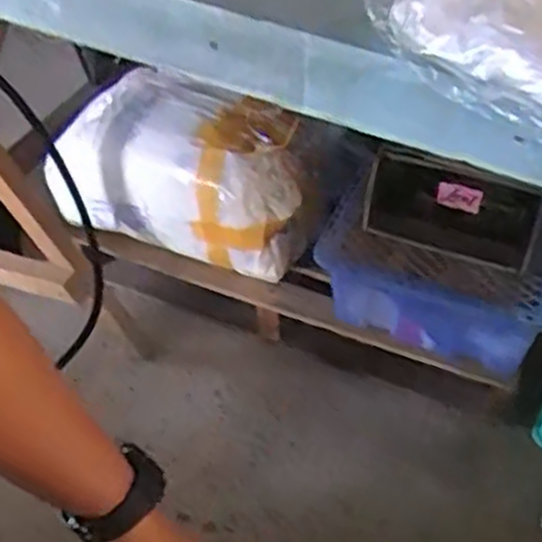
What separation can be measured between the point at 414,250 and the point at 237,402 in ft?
1.53

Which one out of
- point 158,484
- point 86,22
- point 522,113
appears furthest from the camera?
point 86,22

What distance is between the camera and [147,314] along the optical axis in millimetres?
1619

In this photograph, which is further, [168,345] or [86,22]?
[168,345]

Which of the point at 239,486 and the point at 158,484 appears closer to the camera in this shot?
the point at 158,484

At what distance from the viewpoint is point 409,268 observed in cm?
138.1

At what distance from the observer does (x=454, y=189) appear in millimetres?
1312

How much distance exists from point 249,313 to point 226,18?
0.82 metres

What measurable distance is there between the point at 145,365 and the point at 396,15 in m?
0.99

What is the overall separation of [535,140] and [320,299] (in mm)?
869

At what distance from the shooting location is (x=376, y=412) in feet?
4.90

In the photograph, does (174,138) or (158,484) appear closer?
(158,484)

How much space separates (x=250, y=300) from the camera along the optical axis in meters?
1.50

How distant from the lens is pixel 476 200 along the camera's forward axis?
130.4 centimetres

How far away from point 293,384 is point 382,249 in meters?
0.35

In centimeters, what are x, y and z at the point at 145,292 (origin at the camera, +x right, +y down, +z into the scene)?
(-26.2, 5.2, 162.3)

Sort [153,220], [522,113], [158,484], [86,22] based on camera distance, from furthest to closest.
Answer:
[153,220]
[86,22]
[522,113]
[158,484]

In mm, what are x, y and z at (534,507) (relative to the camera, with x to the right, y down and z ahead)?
(506, 452, 1328)

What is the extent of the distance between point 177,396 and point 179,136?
0.50m

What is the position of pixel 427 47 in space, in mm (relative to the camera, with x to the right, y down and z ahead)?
(144, -200, 700)

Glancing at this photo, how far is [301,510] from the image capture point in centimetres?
133.3

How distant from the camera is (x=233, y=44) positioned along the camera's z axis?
0.82m

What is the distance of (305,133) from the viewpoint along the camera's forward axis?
145.1 cm
